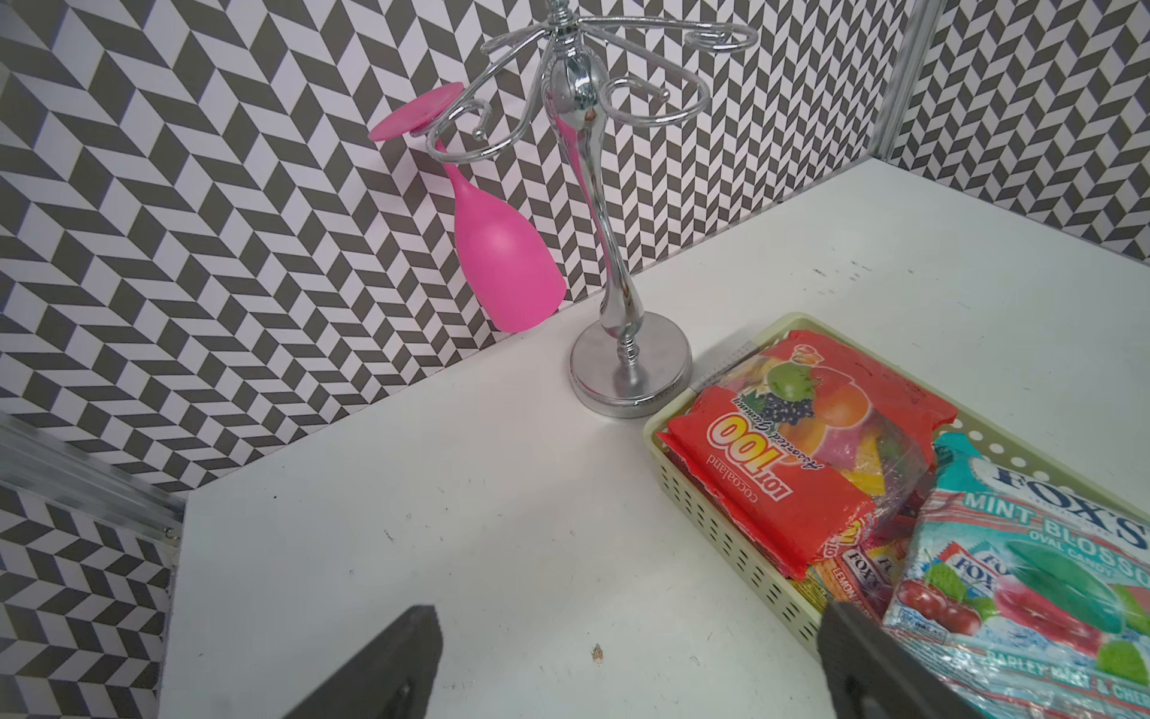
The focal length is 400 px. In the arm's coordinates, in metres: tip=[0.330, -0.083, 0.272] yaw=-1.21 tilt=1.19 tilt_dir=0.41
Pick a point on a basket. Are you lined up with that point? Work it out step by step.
Basket: at (717, 516)
Spot straight below the gripper: (656, 711)
Offset right in the image ≈ 0.057 m
Offset up in the image ≈ 0.105 m
Image right, in the arm's axes = (cos(yaw), sin(yaw)) = (cos(-1.21), sin(-1.21)) = (0.353, -0.936)
Image up, in the arm's axes = (-sin(yaw), cos(yaw)) = (0.936, 0.353)
Move = offset right · image right + offset up · image up = 0.057 · (0.353, -0.936) + 0.105 · (0.936, 0.353) = (0.118, -0.016) m
Target = tip + move = (0.330, -0.083) + (0.118, -0.016) = (0.448, -0.099) m
Distance to move = √(0.118² + (-0.016)²) = 0.119 m
Lined up (within 0.02 m)? 0.119 ≥ 0.02, so no
